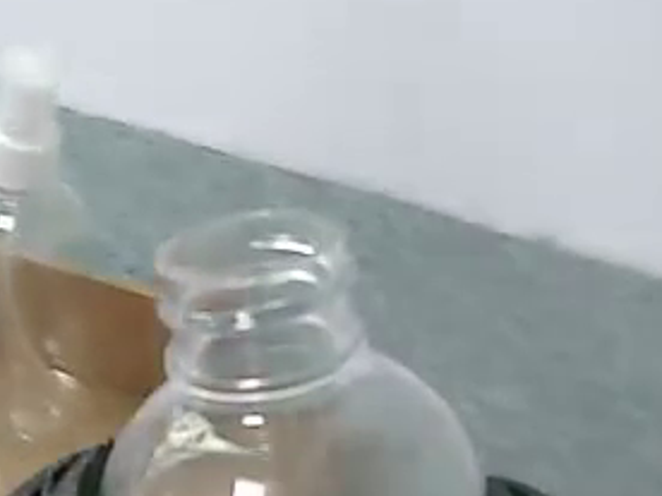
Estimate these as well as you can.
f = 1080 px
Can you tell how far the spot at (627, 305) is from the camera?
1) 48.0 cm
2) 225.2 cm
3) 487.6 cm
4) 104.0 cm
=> 1
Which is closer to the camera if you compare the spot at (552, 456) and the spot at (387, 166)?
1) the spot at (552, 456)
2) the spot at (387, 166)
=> 1
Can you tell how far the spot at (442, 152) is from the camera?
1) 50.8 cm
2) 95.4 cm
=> 1
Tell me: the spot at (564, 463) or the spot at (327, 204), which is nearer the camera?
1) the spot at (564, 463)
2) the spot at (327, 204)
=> 1
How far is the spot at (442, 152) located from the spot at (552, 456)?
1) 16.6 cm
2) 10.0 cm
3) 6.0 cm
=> 1
